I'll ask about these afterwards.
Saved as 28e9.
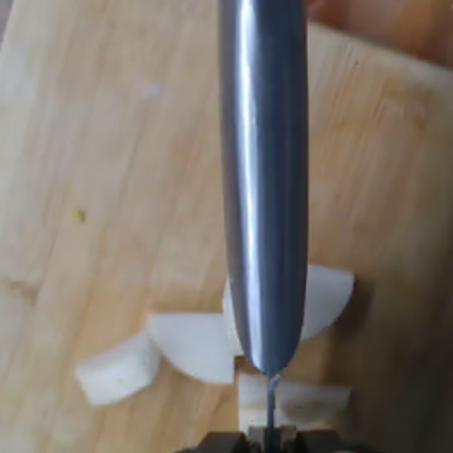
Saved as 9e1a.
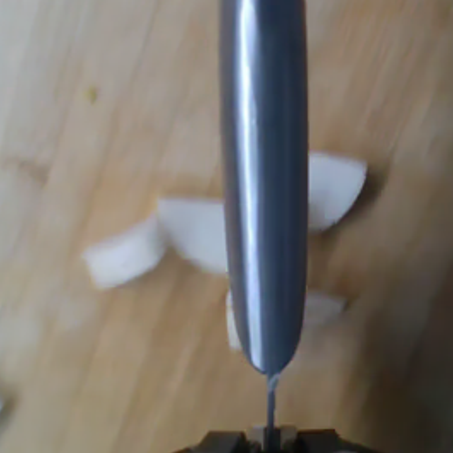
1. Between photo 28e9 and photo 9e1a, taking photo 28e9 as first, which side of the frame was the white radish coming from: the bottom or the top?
The bottom.
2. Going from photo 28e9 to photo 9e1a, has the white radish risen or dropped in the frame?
Risen.
